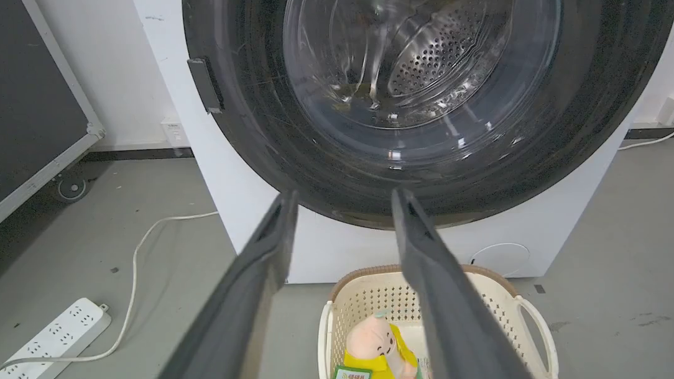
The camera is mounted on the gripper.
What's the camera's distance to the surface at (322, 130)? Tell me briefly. Looks like 0.415 metres.
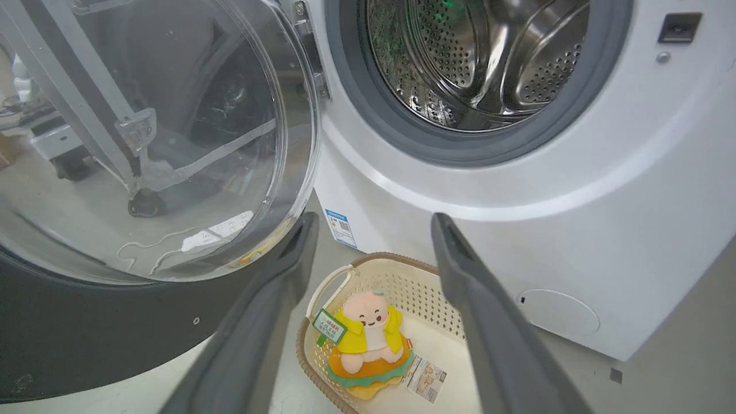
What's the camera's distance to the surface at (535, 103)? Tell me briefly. Looks like 0.611 metres.
